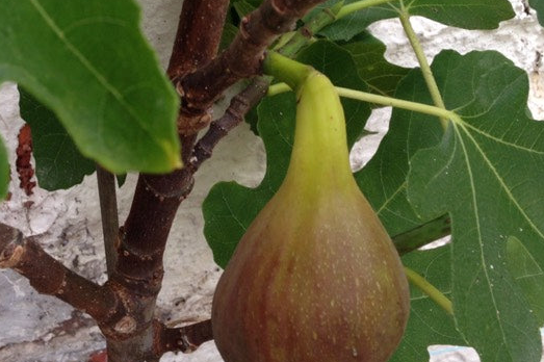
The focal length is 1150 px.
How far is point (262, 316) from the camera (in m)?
0.300
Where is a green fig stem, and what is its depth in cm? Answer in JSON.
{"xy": [379, 101], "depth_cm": 34.5}
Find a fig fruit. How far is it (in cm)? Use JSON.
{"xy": [312, 272], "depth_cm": 29.7}
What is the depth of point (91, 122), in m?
0.236
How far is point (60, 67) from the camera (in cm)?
24.2
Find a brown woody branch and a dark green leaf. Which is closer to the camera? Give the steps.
Brown woody branch: pixel (46, 272), depth: about 33.2 cm
Dark green leaf: pixel (277, 145), depth: about 39.2 cm
Compare the depths: 33.2 < 39.2
Closer: brown woody branch
